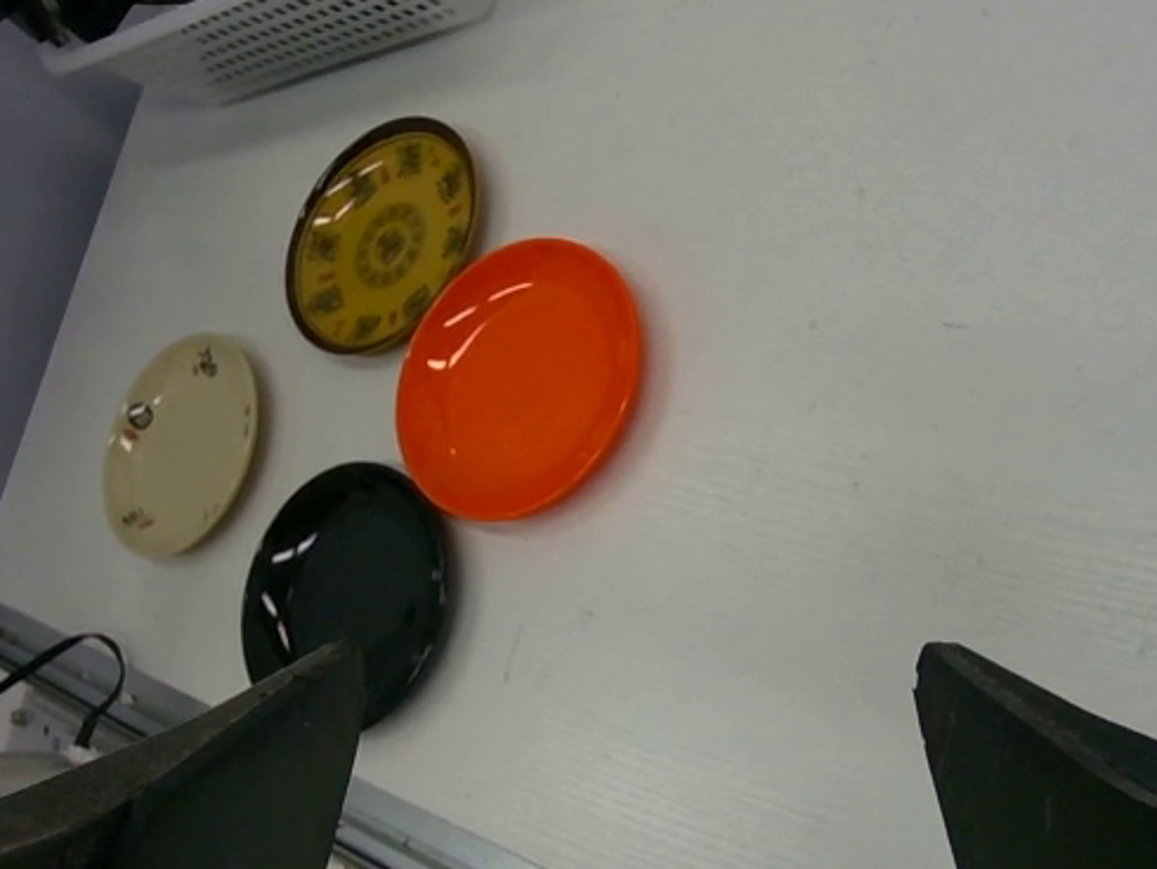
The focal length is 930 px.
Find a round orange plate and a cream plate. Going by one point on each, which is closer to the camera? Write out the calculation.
Round orange plate: pixel (523, 367), depth ~ 47.9 cm
Cream plate: pixel (180, 445), depth ~ 60.7 cm
Compare the depths: 47.9 < 60.7
Answer: round orange plate
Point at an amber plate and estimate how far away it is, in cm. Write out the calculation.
Pixel: (386, 230)
Edge pixels: (305, 337), (456, 135)
Size in the image = sqrt((456 - 305)**2 + (337 - 135)**2) = 252 px
Real size ~ 14.9 cm
Distance from the camera = focal length * real size / size in the image = 930 * 14.9 / 252 = 55.0 cm
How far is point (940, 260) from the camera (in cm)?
38.7
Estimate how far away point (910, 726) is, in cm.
35.3
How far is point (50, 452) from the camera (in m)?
0.696
